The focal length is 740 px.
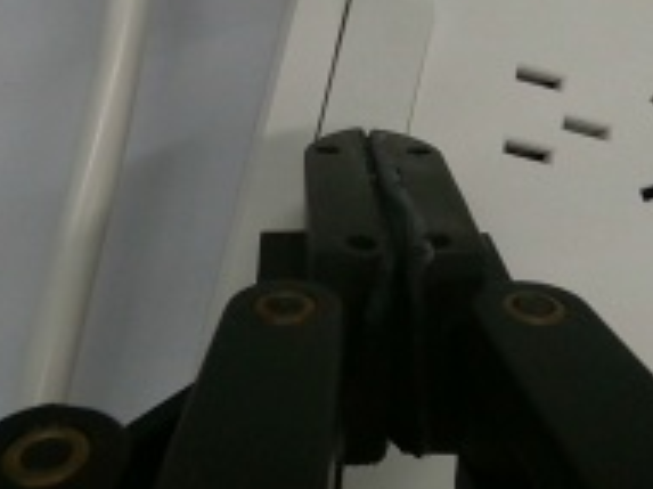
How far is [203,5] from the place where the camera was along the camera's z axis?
0.463 feet

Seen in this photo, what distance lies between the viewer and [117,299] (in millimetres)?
132

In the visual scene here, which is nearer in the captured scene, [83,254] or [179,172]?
[83,254]

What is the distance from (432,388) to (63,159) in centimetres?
8.6

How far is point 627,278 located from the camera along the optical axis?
11.8cm

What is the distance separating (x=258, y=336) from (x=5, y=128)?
8.8 cm

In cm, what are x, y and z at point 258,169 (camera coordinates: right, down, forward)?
(-1.0, -1.2, 11.2)

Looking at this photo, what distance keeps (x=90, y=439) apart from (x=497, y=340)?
0.037 meters

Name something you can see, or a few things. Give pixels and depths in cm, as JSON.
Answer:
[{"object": "white power strip", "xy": [586, 35], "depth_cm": 12.3}]

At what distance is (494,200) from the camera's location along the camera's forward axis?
0.117 m

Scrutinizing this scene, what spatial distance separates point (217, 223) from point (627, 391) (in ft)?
0.286

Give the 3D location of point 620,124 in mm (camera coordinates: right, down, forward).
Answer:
(49, -20, 122)

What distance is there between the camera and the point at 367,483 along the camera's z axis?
0.309ft

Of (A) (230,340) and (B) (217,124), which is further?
(B) (217,124)

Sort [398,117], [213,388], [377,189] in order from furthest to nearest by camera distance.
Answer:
[398,117] → [377,189] → [213,388]

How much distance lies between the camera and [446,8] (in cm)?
12.1

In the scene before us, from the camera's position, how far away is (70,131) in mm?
135

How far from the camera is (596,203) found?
0.119 meters
